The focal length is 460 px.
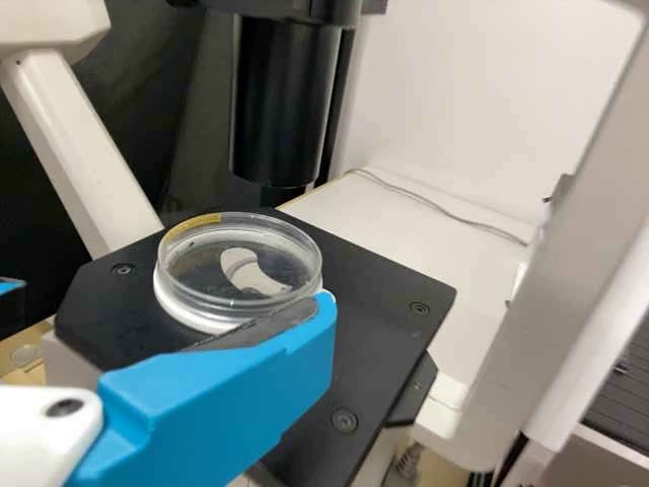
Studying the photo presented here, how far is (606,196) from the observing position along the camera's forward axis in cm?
14.6

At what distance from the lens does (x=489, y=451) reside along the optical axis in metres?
0.214

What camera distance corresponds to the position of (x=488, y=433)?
20.9cm

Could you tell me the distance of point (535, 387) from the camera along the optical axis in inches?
7.39

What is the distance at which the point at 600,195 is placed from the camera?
147 millimetres

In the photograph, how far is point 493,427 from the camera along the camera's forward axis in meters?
0.207

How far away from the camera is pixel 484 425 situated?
20.9cm

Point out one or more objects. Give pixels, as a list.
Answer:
- black microscope stage (390, 304)
- clear petri dish (238, 264)
